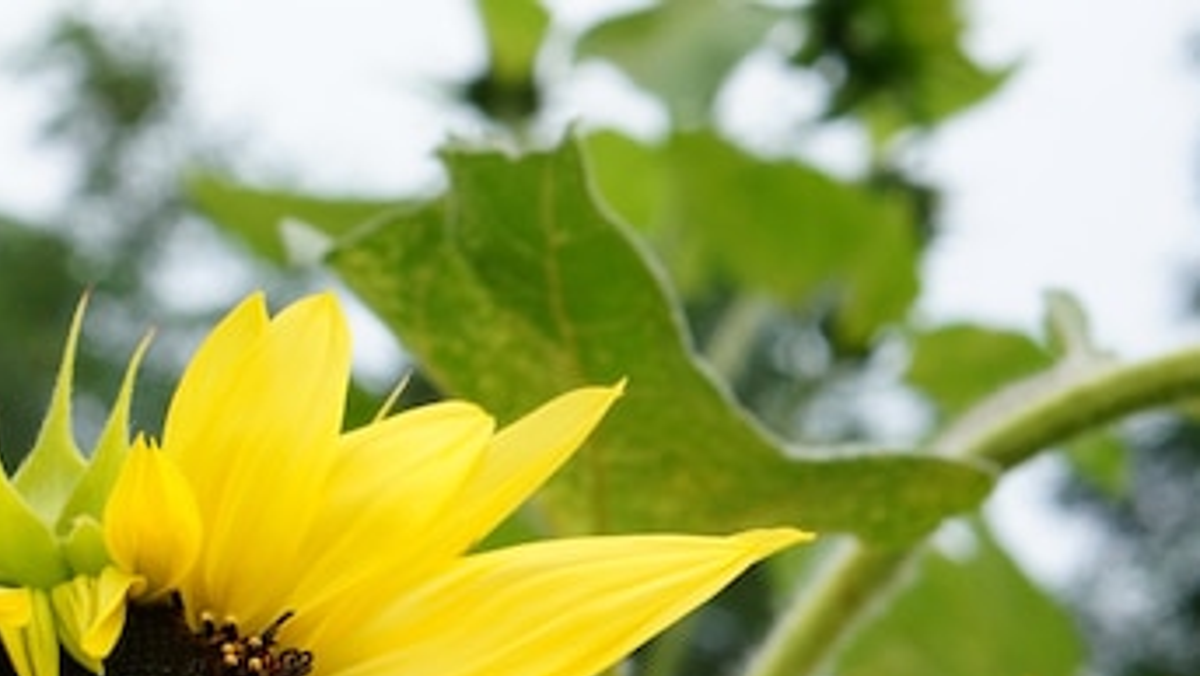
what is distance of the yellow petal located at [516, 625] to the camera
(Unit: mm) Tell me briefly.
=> Somewhere near 456mm.
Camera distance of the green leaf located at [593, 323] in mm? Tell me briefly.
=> I'd say 543mm.
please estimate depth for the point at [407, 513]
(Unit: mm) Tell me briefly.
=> Estimated at 461mm.
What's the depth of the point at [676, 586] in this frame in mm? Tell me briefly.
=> Estimated at 452mm.
